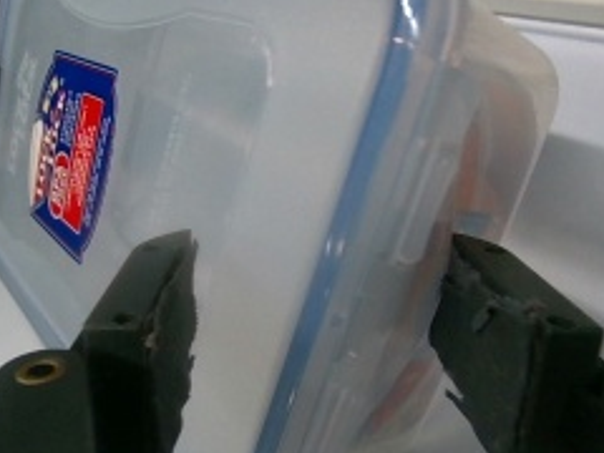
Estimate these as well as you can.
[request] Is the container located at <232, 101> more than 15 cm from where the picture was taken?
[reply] no
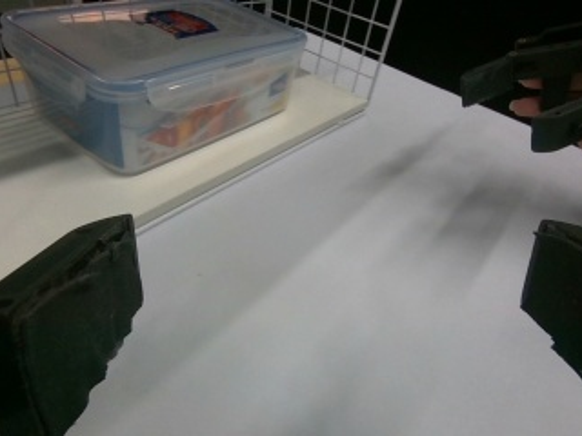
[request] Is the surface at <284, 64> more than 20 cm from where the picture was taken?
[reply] yes
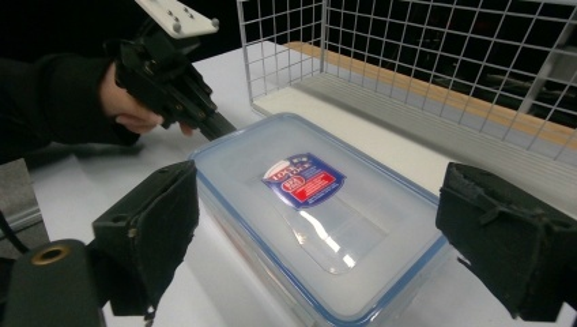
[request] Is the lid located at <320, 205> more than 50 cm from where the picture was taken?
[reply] no
